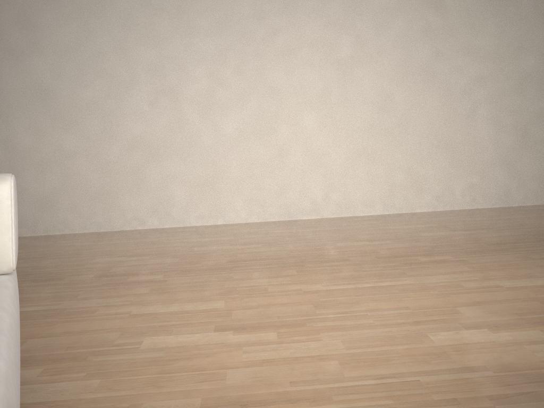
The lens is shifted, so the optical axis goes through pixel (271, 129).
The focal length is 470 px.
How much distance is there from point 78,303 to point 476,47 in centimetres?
384

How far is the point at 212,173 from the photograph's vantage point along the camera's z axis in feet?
13.4

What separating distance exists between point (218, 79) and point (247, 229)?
1339 mm

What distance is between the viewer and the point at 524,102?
14.0ft

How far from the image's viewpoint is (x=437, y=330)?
1485 millimetres

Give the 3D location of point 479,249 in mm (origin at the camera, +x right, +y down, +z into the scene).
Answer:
(1147, 665, 2571)

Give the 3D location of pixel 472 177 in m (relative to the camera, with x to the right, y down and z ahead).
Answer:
(1.81, 0.43, 4.21)

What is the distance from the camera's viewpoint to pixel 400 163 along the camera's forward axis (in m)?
4.18

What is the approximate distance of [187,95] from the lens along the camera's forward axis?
4.10 metres

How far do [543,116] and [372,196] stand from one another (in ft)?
5.77

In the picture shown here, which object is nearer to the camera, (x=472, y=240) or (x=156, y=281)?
(x=156, y=281)

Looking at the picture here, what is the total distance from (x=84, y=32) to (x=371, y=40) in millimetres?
2547

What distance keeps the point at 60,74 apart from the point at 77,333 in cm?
294

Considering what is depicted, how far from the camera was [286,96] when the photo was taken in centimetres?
415

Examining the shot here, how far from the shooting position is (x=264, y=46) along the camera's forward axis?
164 inches

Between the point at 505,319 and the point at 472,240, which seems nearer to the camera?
the point at 505,319

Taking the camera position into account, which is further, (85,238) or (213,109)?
(213,109)

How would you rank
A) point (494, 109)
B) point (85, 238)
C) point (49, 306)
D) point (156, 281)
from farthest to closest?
point (494, 109) → point (85, 238) → point (156, 281) → point (49, 306)

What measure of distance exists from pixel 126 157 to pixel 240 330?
2.76 m

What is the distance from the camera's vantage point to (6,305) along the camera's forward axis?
0.74 meters

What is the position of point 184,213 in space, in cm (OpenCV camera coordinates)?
(-76, 73, 405)

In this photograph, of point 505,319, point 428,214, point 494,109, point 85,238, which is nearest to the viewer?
point 505,319

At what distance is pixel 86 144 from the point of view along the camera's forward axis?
159 inches
